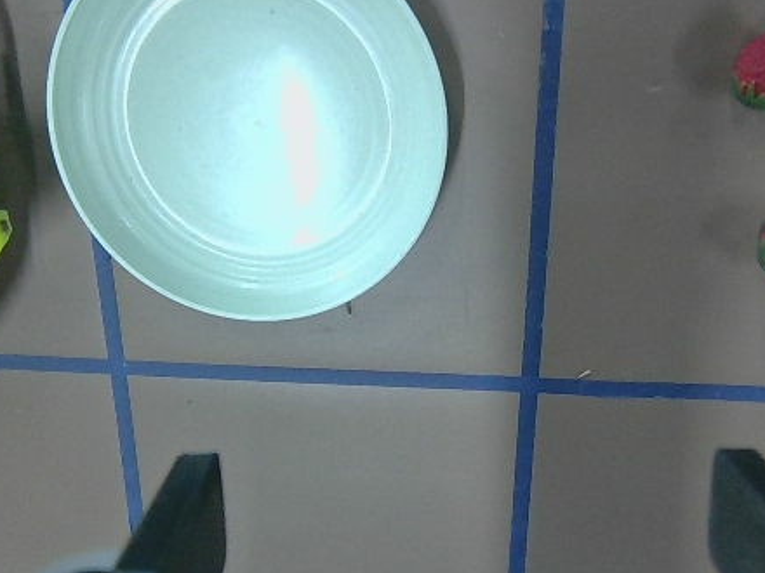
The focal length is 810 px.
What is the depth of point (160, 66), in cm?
40.1
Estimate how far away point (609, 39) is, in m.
0.383
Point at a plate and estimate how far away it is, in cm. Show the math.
Position in the image: (247, 106)
Opposite edges: (49, 114), (445, 114)
Size in the image = 445 − 49 = 396 px
Physical size ≈ 19.3 cm
Distance from the camera = focal length × physical size ÷ size in the image = 810 × 19.3 ÷ 396 = 39.5 cm
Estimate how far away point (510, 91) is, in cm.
39.6
